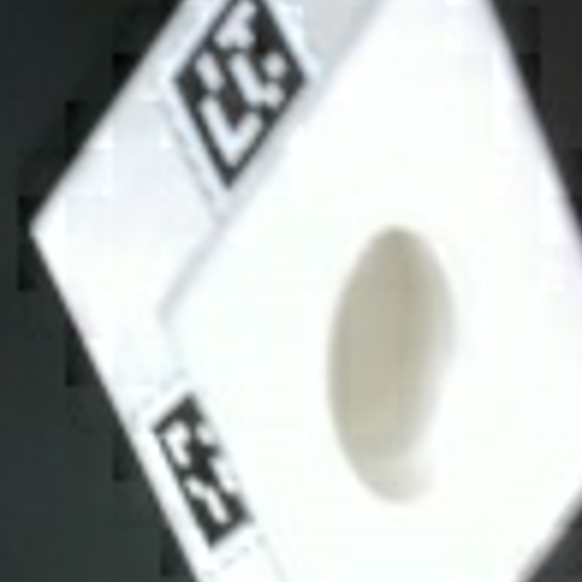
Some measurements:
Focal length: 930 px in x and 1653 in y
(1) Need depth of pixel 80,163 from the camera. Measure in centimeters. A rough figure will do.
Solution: 19 cm
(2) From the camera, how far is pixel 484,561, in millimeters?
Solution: 155 mm
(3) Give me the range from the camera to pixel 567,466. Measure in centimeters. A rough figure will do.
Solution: 16 cm
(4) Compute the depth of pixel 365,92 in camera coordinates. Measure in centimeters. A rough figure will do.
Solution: 15 cm
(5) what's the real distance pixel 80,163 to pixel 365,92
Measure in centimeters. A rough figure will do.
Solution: 7 cm
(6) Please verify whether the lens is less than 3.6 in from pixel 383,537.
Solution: no
